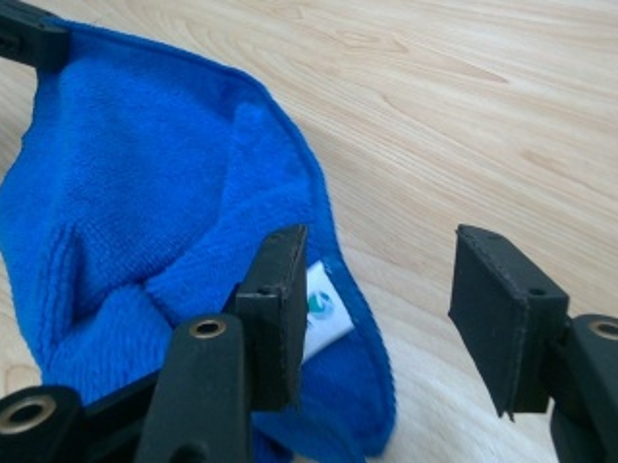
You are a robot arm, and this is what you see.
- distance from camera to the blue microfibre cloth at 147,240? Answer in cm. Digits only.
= 19.4
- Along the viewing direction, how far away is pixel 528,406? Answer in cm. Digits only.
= 7.0
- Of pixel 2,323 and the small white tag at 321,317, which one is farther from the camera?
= pixel 2,323
